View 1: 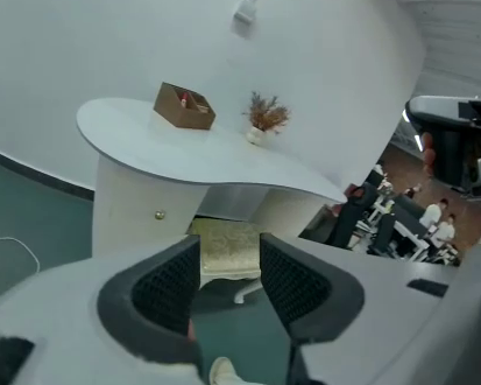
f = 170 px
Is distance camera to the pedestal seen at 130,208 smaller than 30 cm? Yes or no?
No
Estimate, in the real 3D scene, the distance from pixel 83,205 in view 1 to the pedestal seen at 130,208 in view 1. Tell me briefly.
Close to 89.2 cm.
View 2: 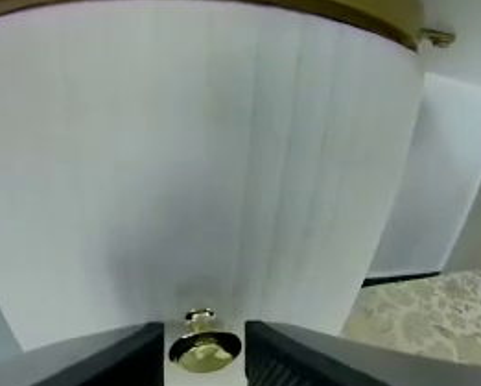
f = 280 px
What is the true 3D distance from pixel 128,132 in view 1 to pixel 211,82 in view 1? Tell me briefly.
Roughly 58.7 cm.
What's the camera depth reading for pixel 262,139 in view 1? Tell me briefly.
Close to 87.9 cm.
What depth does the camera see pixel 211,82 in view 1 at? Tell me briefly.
Estimated at 75.6 cm.
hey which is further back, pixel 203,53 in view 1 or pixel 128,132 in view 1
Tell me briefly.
Pixel 203,53 in view 1 is further away.
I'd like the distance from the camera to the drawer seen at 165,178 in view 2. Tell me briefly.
8.1 cm.
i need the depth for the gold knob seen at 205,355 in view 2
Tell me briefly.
Roughly 9.7 cm.
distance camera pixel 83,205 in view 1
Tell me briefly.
92.4 cm, roughly.
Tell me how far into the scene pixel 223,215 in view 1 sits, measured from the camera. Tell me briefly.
136.8 cm or so.
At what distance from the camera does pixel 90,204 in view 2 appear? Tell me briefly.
Around 8.0 cm.
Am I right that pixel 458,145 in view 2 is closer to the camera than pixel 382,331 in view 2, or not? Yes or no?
No
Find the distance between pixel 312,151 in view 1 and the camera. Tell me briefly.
The depth is 126.6 cm.
